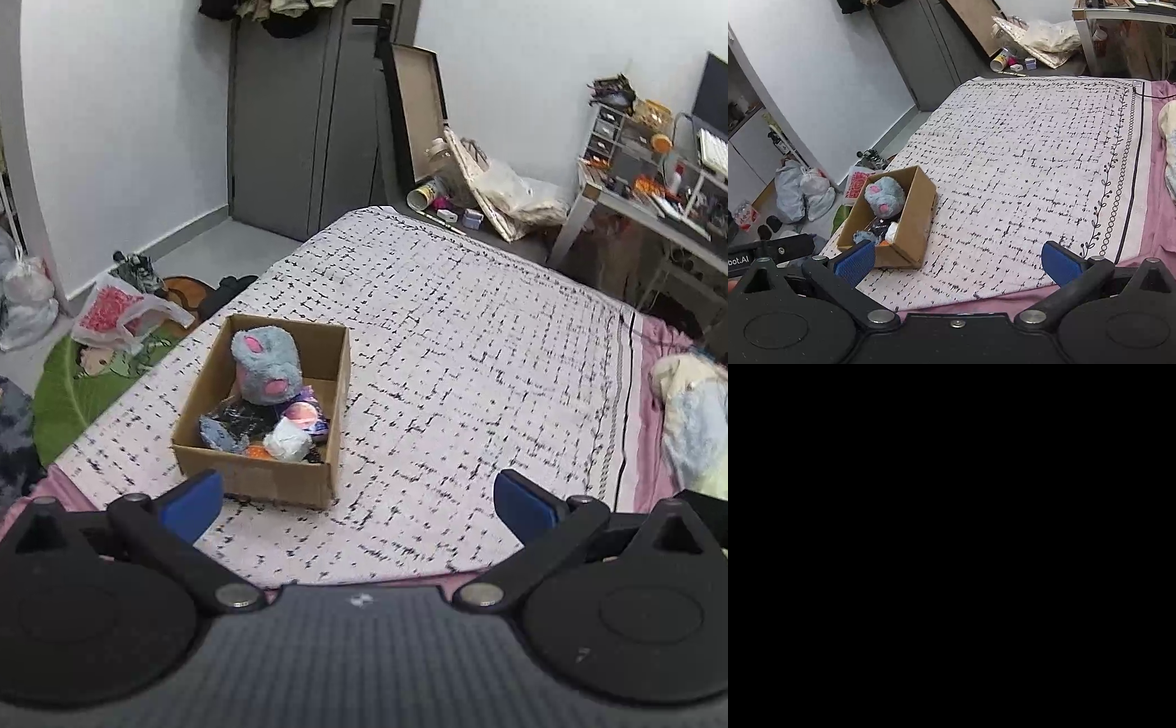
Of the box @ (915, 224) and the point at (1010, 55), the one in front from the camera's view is the box @ (915, 224).
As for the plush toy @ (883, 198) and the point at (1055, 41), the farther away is the point at (1055, 41).
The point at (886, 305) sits 42.2cm from the camera.
